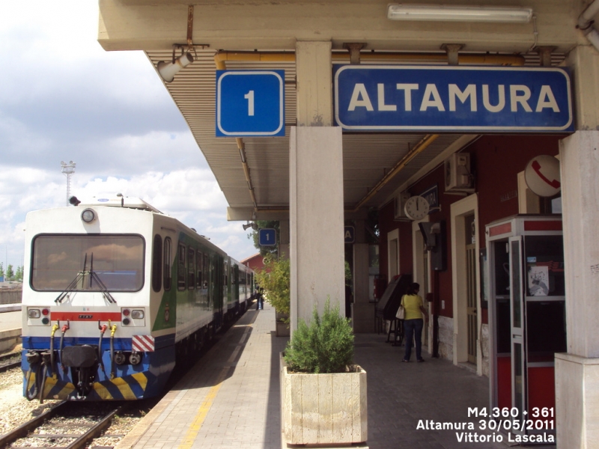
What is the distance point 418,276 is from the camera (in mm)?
14117

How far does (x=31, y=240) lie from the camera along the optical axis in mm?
8867

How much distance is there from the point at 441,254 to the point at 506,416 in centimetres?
553

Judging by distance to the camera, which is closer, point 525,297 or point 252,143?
point 525,297

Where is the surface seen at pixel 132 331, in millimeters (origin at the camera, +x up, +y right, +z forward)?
(-1538, -2396, 8336)

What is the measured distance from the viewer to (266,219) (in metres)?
20.1

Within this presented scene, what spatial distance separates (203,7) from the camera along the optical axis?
5.44 metres

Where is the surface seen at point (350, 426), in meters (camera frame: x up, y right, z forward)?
(-1.55, 0.39, 4.47)

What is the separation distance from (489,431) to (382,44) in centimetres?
437

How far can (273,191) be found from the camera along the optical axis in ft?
54.7

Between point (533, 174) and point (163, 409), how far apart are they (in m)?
5.69

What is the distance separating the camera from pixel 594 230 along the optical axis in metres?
5.34

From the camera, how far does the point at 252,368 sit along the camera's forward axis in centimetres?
1161

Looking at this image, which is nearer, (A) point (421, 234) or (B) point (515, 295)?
(B) point (515, 295)

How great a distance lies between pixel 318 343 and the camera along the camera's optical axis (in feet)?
15.2

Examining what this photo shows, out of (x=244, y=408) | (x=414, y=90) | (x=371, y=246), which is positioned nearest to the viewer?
(x=414, y=90)

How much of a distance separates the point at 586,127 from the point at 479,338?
16.6 feet

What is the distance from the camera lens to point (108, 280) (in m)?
8.56

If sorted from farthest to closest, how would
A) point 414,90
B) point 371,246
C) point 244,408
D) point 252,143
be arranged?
point 371,246, point 252,143, point 244,408, point 414,90

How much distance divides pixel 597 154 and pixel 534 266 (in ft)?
4.32

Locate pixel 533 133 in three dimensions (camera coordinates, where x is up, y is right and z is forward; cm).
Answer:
(84, 216, 538)

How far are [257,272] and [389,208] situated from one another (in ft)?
16.0
